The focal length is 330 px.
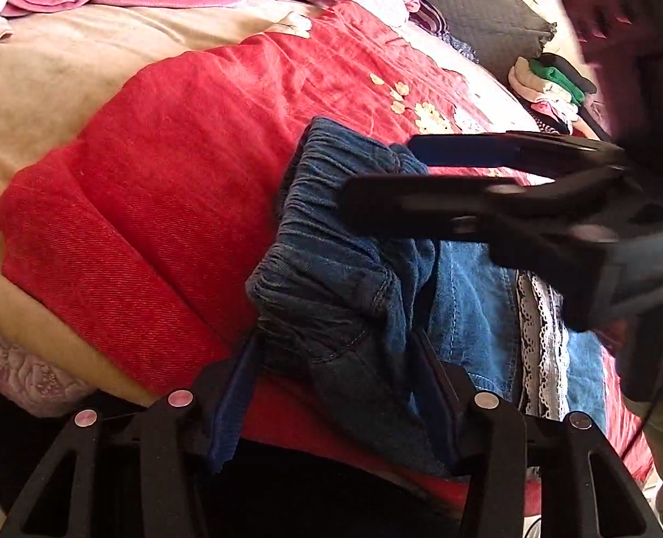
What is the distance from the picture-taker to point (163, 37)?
221 millimetres

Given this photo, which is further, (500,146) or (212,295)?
(500,146)

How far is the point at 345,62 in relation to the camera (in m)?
0.290

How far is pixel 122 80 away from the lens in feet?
0.503

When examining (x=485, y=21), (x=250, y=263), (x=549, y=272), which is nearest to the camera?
(x=549, y=272)

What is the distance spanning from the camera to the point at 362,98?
0.281m

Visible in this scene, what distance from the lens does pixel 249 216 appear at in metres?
0.137

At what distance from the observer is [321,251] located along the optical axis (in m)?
0.096

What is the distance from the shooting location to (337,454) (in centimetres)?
11.6

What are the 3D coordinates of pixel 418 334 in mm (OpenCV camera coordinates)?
(27, 21, 102)

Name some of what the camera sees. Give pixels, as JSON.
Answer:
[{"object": "bed", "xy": [34, 89]}]

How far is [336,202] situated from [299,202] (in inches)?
0.47

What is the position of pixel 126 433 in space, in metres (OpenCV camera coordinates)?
(-0.050, 0.041, 0.064)

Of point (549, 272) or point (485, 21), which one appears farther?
point (485, 21)

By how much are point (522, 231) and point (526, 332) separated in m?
0.163

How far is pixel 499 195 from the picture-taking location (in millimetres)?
70

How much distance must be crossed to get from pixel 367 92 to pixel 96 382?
312 mm

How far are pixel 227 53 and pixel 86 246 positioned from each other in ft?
0.580
